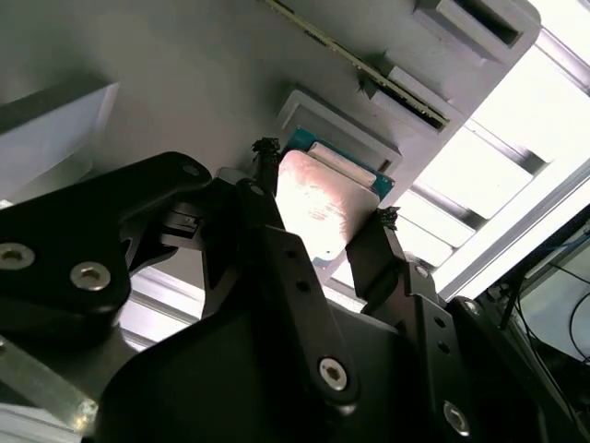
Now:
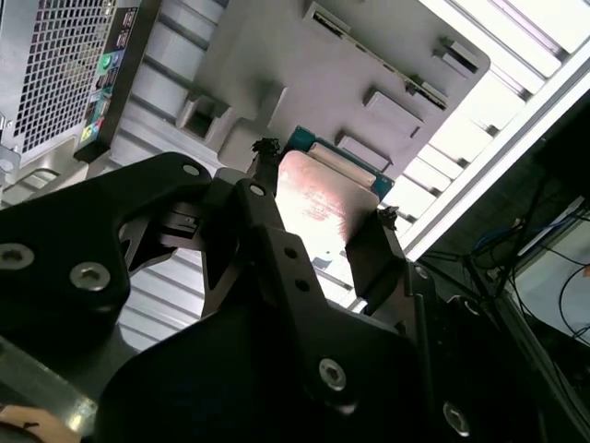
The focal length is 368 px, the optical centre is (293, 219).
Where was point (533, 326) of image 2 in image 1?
[536, 347]
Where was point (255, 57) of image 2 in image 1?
[40, 17]
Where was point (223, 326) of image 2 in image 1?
on the gripper
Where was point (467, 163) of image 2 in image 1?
[484, 220]
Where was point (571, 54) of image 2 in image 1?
out of view
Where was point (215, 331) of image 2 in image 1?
on the gripper
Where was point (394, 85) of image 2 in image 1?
[337, 75]
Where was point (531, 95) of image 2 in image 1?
out of view
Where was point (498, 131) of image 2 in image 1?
[544, 164]
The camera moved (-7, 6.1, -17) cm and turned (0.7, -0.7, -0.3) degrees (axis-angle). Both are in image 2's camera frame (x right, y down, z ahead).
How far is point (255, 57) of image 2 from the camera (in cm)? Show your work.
Same point in image 1: (40, 17)
Lens distortion: small
Without the rotation = (40, 17) rotated by (-0.7, 0.7, 0.3) degrees = (49, 23)
Disparity in x = 49 − 255 = -206 px
Pixels from centre = 49 − 293 = -244 px
Depth = (focal length × move right − pixels from centre × move ahead) ÷ disparity = (368 × (-7) − (-244) × (-17)) ÷ (-206) = (-2576 − 4148) ÷ (-206) = -6724 ÷ (-206) = 32.6 cm
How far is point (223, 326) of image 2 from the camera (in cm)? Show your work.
Same point in image 1: it moves with the camera, so can't triangulate
Depth by eye ≈ 7.0 cm
